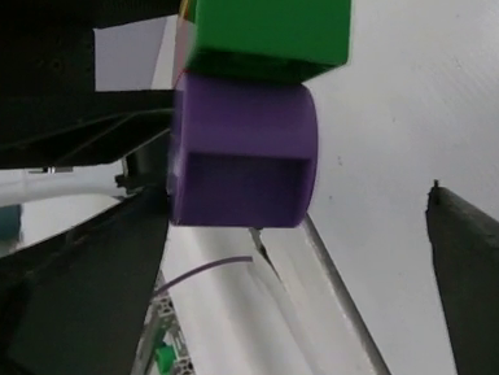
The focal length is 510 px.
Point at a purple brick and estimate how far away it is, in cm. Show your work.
Location: (245, 135)
Endpoints: (239, 226), (248, 82)
Size in pixels = √((248 - 239)² + (226 - 82)²) = 144 px
Actual size ≈ 3.5 cm
Depth = focal length · actual size / size in pixels = 510 · 3.5 / 144 = 12.4 cm
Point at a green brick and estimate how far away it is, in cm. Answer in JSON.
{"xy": [271, 18], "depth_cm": 10.4}
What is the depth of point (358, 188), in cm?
45.0
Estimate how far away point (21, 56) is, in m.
0.188
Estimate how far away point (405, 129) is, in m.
0.395
